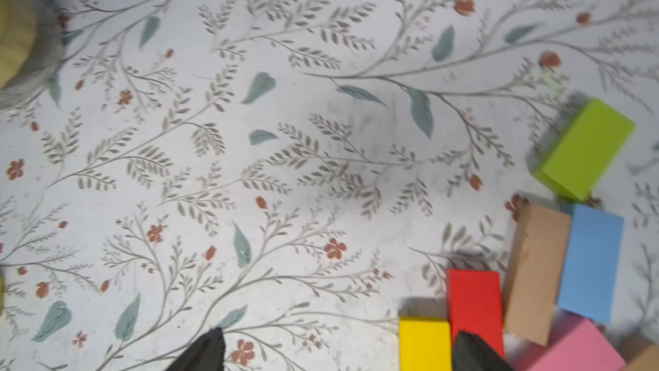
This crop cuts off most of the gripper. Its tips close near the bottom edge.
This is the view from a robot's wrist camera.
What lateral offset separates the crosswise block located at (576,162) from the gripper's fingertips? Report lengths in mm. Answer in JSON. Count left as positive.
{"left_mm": -148}
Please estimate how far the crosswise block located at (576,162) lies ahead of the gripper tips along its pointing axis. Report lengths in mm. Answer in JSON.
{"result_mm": 114}
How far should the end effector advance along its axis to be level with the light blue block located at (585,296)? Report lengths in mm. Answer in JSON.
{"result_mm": 68}
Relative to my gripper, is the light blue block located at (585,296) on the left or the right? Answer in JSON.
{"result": "right"}
